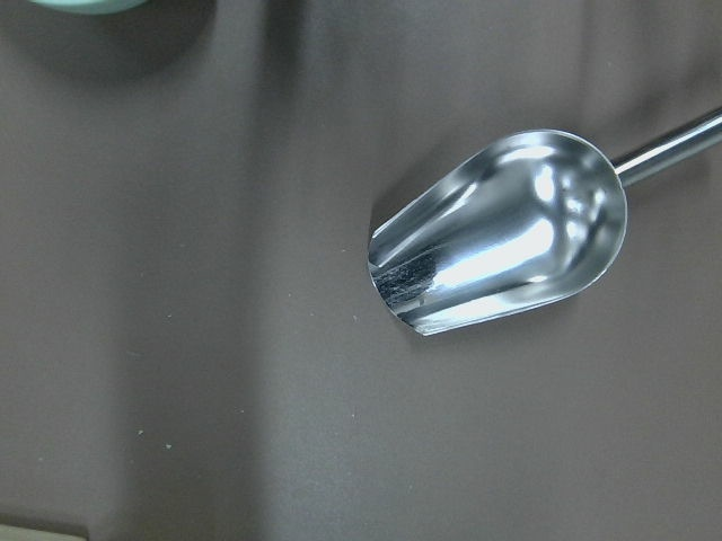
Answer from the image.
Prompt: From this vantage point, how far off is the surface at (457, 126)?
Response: Roughly 0.325 metres.

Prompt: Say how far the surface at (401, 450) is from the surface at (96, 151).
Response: About 0.265 metres apart.

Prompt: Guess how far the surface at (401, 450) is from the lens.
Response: Roughly 0.337 metres from the viewpoint.

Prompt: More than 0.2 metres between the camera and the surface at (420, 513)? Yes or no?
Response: yes

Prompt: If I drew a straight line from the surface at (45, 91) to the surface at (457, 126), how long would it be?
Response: Somewhere around 0.249 metres.

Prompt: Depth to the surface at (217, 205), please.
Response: Estimated at 0.320 metres.

